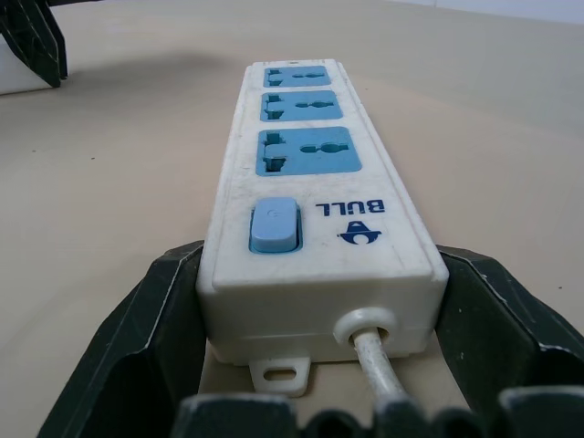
| the blue switch @ 275,219 width estimate | 11 mm |
| gripper opening for the charger @ 321,260 | 56 mm |
| the charger @ 321,260 depth estimate | 78 mm |
